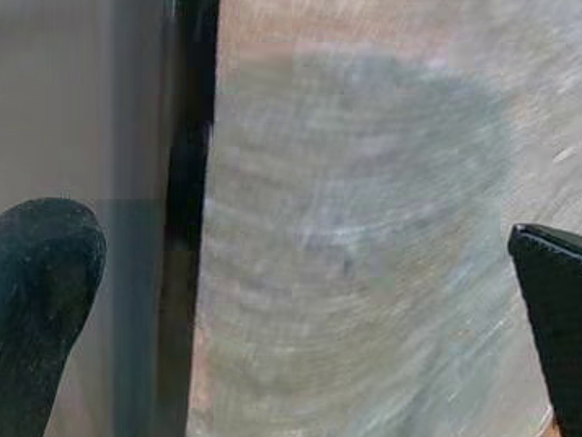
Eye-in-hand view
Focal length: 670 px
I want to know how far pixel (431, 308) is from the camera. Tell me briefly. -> The camera is separated from pixel (431, 308) by 5.7 in.
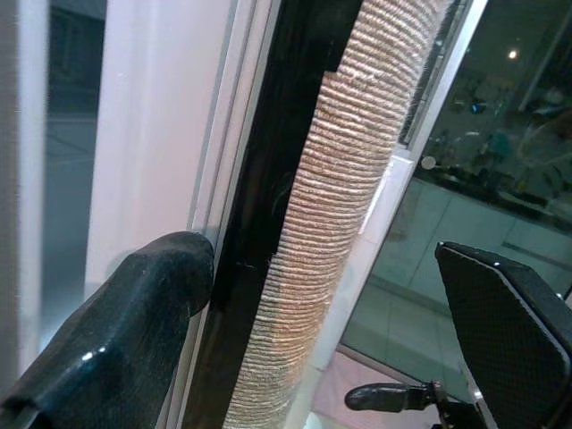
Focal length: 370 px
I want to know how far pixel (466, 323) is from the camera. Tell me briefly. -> The camera is separated from pixel (466, 323) by 3.4 in.
